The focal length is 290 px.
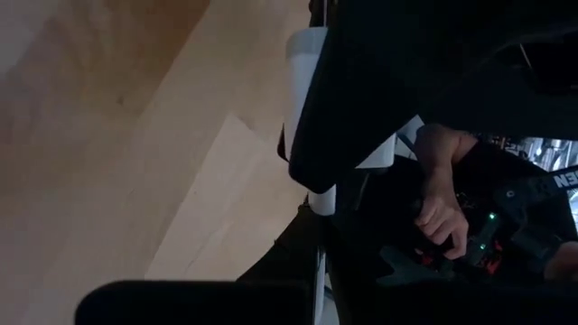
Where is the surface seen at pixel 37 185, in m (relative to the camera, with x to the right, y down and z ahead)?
(-0.100, 0.008, 0.114)

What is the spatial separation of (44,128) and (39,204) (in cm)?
3.1

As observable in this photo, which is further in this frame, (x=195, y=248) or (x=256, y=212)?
(x=256, y=212)

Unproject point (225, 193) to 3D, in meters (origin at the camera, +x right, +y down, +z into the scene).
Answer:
(-0.045, 0.019, 0.200)

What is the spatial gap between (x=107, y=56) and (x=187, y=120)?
0.163ft

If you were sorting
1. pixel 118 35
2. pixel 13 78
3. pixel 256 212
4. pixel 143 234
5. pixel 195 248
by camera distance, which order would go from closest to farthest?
pixel 13 78 → pixel 118 35 → pixel 143 234 → pixel 195 248 → pixel 256 212

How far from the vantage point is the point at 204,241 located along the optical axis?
0.193 meters

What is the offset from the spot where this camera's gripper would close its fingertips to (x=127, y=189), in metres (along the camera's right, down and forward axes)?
(-0.091, -0.007, 0.035)

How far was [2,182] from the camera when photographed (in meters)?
0.106

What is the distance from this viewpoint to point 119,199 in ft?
0.465

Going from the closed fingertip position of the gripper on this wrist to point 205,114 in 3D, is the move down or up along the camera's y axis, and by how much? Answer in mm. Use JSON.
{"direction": "up", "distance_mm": 49}

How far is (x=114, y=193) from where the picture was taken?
0.457ft

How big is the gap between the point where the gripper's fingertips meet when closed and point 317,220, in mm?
20

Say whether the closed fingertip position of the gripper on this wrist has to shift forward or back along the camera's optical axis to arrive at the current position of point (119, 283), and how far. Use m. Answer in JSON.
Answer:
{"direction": "back", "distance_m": 0.075}

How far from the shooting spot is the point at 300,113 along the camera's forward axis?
0.286 feet

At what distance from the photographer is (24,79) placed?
105 mm

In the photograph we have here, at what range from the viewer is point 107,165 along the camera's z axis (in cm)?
13.4

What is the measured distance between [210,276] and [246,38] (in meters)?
0.163

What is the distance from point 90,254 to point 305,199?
0.179 metres

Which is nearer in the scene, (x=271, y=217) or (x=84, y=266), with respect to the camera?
(x=84, y=266)

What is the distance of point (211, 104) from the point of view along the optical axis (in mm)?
176

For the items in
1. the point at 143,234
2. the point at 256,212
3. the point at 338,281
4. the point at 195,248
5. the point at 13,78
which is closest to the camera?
the point at 338,281

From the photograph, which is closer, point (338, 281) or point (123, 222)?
point (338, 281)

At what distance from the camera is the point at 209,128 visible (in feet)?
0.584

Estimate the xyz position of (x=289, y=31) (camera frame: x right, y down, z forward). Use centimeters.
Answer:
(-0.1, -10.1, 22.0)

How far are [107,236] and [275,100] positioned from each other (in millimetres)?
140

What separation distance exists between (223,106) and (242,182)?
5.7cm
